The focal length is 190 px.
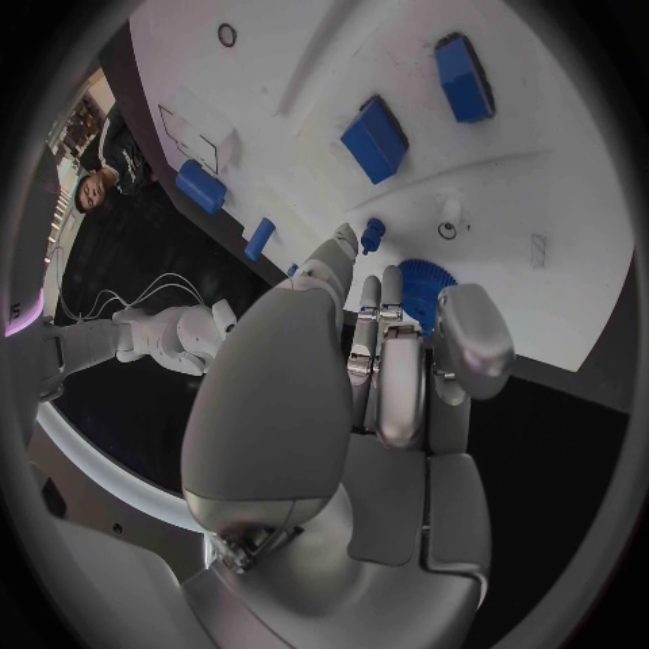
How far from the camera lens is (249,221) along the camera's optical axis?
0.699 ft

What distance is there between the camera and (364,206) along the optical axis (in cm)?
10.8

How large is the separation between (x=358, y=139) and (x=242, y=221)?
0.254m

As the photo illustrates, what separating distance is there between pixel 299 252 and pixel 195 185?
0.146 m

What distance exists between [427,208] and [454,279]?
5.4cm

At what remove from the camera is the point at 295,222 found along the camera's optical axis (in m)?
0.170

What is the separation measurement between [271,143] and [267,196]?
0.186ft

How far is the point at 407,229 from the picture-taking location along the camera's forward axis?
10.3 cm

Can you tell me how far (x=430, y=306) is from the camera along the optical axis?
12.2 centimetres

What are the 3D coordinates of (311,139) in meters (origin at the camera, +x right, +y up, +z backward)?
(-0.008, 0.077, -0.076)

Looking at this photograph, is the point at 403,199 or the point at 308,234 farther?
the point at 308,234

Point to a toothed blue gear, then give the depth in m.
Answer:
(431, 290), 0.114 m

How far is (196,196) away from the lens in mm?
167

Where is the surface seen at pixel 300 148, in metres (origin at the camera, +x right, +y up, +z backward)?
(-0.015, 0.079, -0.084)

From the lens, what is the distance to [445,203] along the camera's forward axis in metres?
0.072

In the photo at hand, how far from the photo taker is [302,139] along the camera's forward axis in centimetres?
7.8

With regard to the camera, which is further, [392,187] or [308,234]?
[308,234]

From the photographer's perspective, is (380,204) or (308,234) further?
(308,234)
